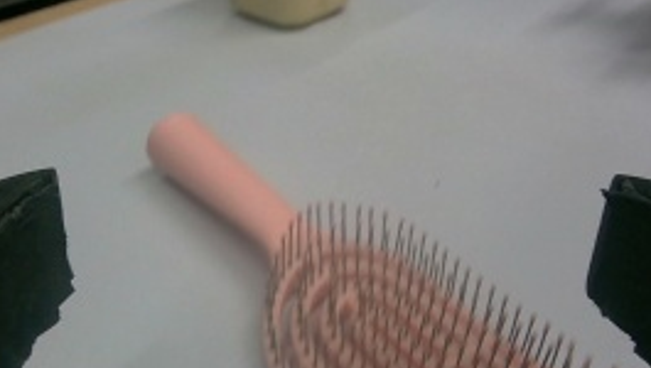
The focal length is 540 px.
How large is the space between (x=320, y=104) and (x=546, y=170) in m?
0.13

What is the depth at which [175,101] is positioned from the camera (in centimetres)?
32.2

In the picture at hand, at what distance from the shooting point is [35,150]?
276 millimetres

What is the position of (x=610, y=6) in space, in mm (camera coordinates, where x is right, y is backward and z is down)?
(234, -457, -147)

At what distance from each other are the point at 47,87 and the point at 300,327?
10.28 inches

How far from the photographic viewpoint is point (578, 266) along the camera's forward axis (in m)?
0.22

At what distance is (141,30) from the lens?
419 mm

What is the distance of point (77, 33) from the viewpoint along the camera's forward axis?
1.354 feet

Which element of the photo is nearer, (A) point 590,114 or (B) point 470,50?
(A) point 590,114

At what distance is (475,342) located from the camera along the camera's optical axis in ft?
0.59

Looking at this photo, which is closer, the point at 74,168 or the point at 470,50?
the point at 74,168

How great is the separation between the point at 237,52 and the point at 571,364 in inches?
11.49

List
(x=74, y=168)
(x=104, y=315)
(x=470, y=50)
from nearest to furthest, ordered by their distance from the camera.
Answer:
(x=104, y=315) → (x=74, y=168) → (x=470, y=50)

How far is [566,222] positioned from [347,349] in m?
0.12

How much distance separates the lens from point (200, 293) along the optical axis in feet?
0.66

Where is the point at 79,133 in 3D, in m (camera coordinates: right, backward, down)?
(-0.140, -0.291, -0.029)

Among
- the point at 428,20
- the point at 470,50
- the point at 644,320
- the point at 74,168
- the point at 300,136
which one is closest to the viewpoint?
the point at 644,320

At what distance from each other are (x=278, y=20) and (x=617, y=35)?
0.824ft

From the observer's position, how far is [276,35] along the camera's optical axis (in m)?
0.41

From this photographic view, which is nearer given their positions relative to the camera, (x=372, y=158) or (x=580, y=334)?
(x=580, y=334)

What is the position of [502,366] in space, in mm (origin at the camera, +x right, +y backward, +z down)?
(56, -176, 58)

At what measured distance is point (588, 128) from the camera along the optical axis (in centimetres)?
30.4

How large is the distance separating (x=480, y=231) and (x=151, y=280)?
139 mm
